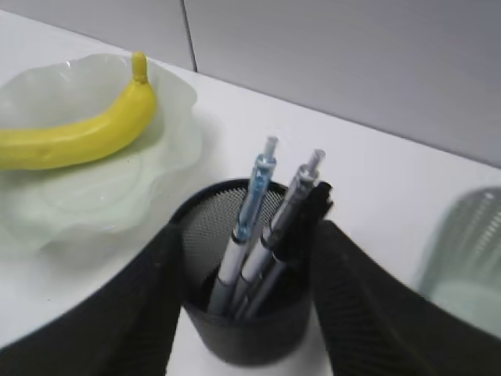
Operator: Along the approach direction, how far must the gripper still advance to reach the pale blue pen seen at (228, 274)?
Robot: 54 millimeters
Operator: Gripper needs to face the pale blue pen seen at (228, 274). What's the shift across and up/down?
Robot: 9 millimeters to the left; 51 millimeters down
